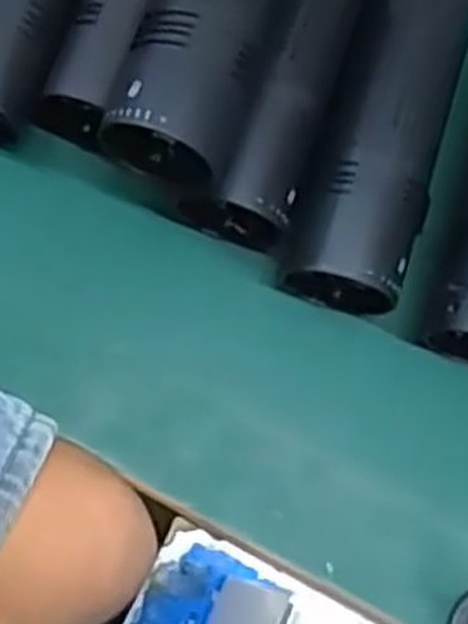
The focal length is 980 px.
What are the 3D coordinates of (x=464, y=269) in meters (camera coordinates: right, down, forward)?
(0.103, -0.019, 0.460)

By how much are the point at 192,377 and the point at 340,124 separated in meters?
0.140

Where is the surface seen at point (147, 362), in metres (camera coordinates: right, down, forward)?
(-0.044, 0.025, 0.493)

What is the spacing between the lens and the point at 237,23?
0.408 m

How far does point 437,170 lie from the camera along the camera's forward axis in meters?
0.473

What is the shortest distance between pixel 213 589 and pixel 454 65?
0.274 meters

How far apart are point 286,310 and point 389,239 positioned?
62 mm

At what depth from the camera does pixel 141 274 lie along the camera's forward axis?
1.627 ft

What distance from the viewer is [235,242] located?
1.616 ft

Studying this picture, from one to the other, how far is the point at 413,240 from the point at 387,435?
9.5 cm

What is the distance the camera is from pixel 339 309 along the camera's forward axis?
49.2 cm

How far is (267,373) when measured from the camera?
0.492 m

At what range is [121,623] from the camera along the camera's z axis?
462mm

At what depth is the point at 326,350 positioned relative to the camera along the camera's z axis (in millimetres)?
491

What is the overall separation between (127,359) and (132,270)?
0.045m

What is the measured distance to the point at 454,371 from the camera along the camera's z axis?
49.7cm

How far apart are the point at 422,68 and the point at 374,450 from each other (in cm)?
18.2

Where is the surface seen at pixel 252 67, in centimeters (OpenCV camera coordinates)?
(0.7, -10.3, 42.1)
